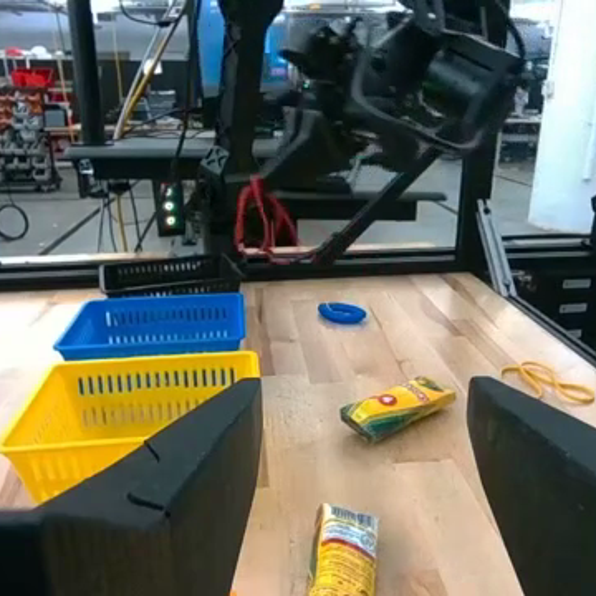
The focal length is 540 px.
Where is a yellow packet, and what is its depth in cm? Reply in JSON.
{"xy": [346, 528], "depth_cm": 28.7}
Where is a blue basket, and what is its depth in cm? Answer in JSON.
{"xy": [123, 328], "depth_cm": 53.2}
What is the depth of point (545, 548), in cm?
7.8
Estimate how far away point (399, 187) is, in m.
0.75
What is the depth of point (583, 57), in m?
3.26
